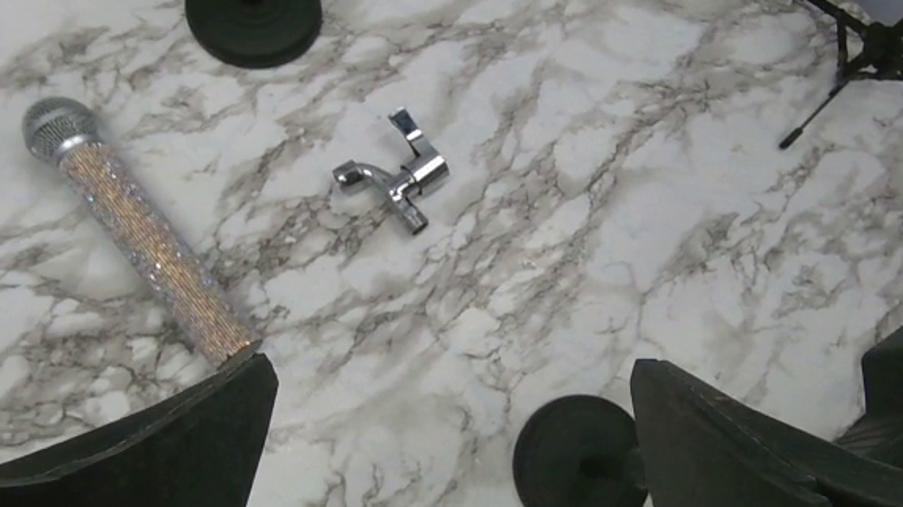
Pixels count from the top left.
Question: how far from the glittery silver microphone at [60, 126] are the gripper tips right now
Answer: ~42.4 cm

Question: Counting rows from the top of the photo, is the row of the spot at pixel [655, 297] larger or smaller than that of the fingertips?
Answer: smaller

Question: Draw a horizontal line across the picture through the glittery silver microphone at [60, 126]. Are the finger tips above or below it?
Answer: below

